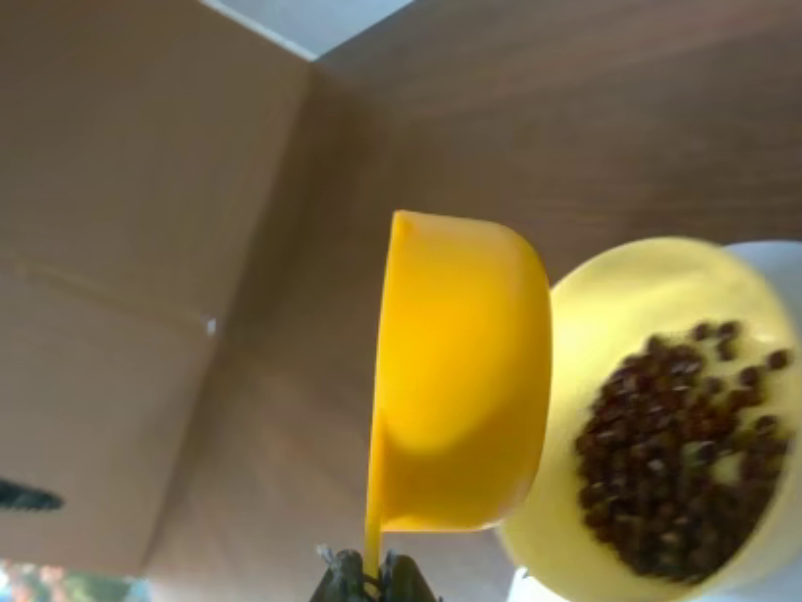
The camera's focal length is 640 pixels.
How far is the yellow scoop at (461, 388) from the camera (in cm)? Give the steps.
True span: about 5.5 cm
Edge pixels: (451, 530), (475, 221)
Span in pixels = sqrt((475 - 451)^2 + (530 - 221)^2) = 310 px
Distance from the camera = focal length * true span / span in pixels = 640 * 5.5 / 310 = 11.4 cm
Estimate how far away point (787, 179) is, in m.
0.265
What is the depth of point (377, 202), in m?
0.606
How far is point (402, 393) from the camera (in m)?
0.101
